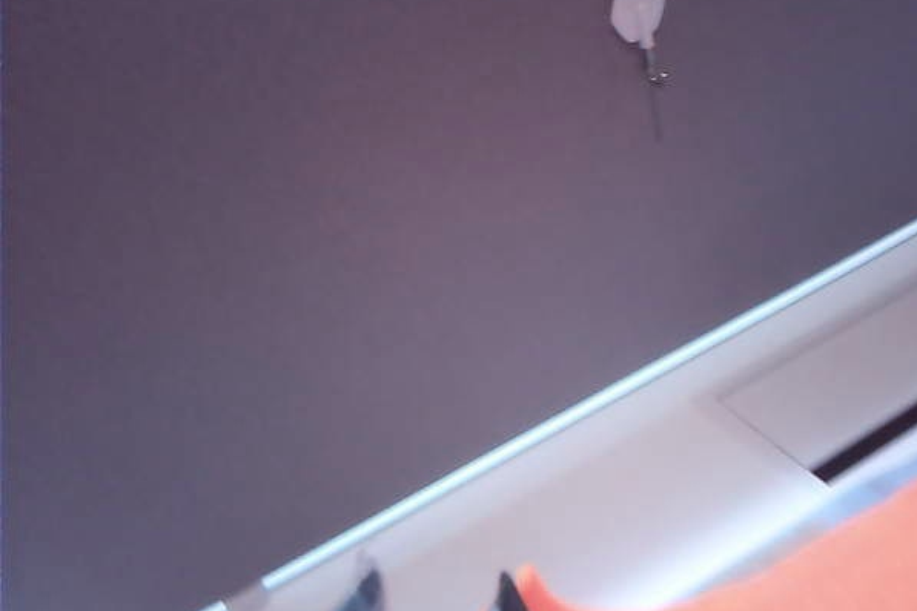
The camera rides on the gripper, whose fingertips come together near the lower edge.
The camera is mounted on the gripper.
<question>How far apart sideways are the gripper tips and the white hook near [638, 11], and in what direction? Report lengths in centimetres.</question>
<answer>Right 7.2 cm</answer>
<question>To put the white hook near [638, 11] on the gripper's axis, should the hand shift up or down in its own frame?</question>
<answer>Up</answer>
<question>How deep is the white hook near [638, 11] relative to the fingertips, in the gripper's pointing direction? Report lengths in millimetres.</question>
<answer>313 mm</answer>
